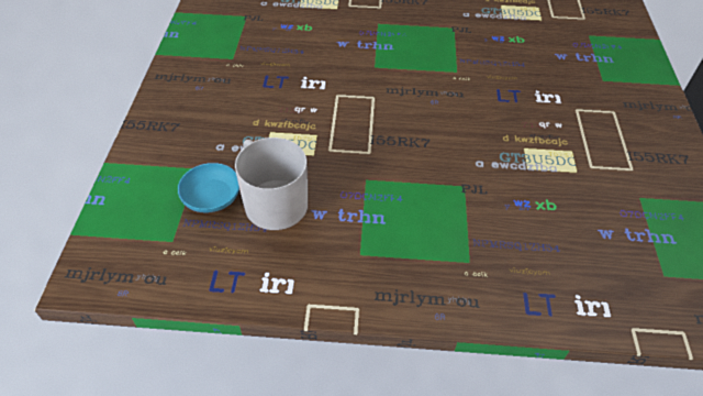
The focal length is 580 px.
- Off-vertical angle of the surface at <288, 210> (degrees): 2 degrees
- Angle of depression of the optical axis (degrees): 50 degrees
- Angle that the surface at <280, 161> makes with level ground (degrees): 89 degrees
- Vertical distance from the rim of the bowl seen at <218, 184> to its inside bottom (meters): 0.019 meters
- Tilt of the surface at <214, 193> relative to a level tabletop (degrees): 0 degrees
